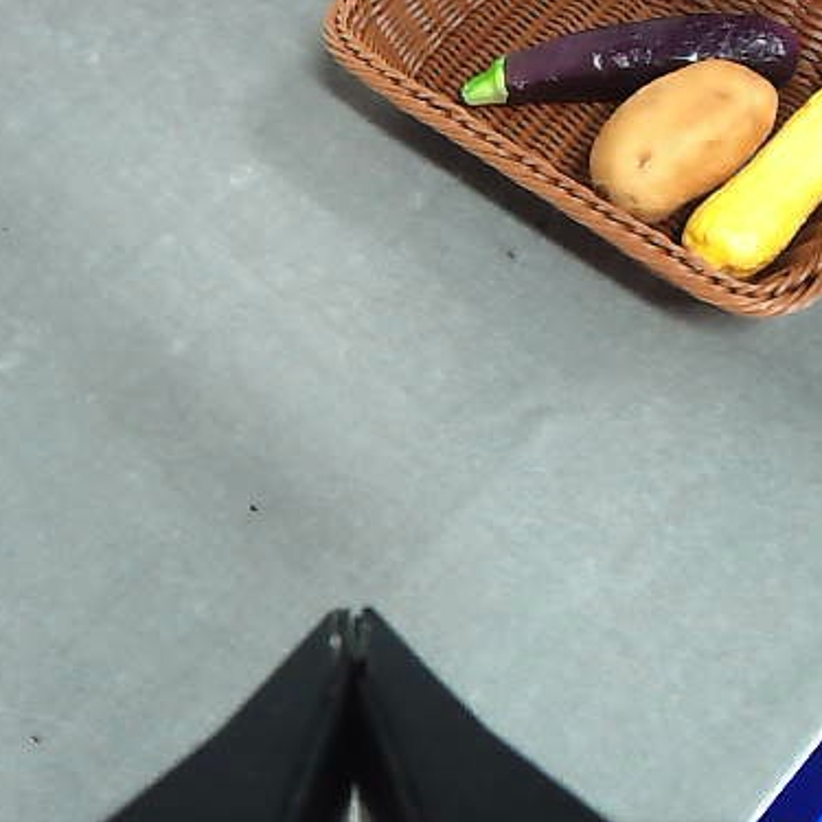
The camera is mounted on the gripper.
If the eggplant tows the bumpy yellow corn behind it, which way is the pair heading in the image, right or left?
left
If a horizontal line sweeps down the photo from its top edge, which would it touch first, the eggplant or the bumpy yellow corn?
the eggplant
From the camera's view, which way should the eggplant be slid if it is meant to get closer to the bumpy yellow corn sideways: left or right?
right
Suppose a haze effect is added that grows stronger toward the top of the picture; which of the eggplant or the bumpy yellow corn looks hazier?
the eggplant
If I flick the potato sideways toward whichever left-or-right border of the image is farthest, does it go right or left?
left
